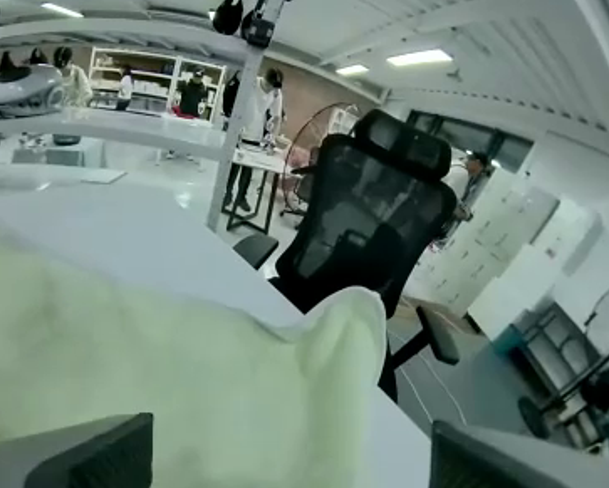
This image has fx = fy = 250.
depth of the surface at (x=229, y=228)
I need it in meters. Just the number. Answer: 2.61
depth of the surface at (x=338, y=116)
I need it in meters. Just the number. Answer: 5.72
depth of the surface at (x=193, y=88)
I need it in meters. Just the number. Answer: 4.16
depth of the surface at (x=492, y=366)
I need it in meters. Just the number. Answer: 1.84
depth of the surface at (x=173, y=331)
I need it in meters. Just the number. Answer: 0.22
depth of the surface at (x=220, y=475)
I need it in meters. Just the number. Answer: 0.12
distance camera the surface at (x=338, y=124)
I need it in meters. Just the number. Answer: 5.77
